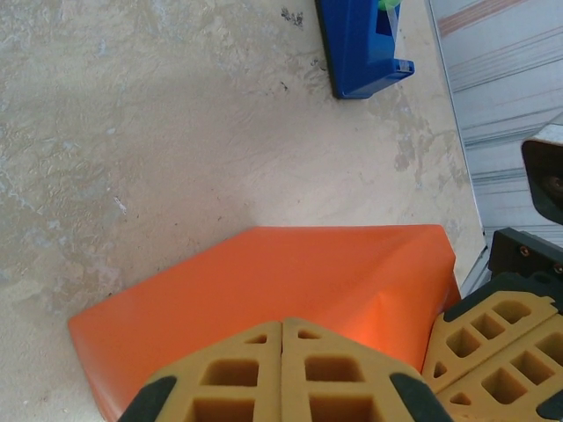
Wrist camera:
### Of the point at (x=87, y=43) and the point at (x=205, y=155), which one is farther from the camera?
point at (x=205, y=155)

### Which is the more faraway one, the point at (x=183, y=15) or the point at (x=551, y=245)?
point at (x=183, y=15)

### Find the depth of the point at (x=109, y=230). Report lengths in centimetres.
20.9

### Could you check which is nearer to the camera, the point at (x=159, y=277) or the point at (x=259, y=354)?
point at (x=259, y=354)

